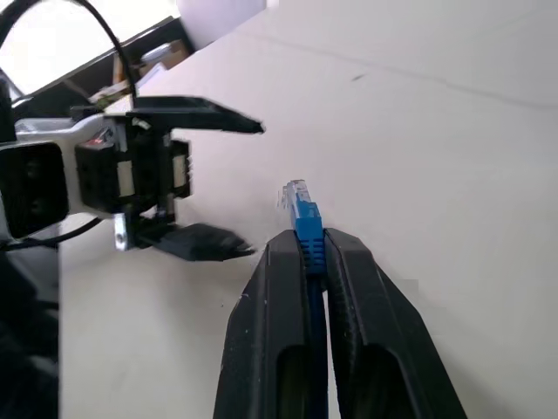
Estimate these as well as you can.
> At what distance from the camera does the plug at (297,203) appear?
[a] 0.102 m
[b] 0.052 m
a
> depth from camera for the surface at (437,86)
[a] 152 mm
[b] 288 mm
b
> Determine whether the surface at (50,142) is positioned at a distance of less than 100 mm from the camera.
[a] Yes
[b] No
b
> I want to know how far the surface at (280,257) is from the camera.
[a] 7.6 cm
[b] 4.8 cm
a
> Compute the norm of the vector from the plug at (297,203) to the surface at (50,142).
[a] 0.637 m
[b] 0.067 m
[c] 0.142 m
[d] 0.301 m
c
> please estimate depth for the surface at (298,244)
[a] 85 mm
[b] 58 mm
a
